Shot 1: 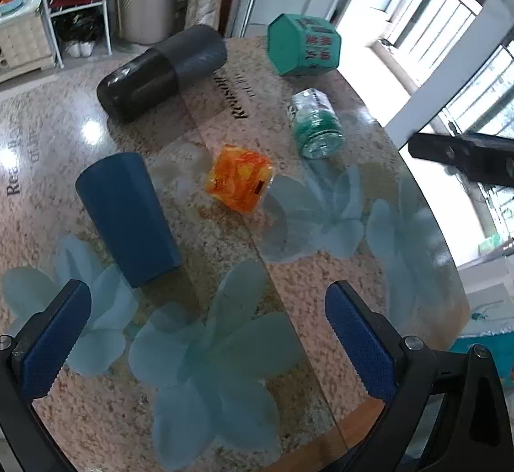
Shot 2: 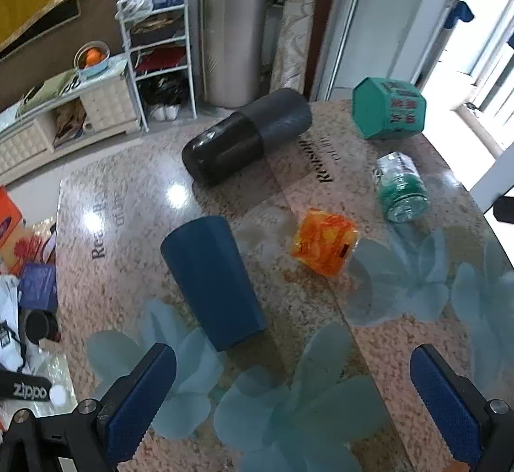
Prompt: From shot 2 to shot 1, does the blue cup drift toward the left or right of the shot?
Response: left

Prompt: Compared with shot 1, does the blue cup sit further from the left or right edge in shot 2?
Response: left

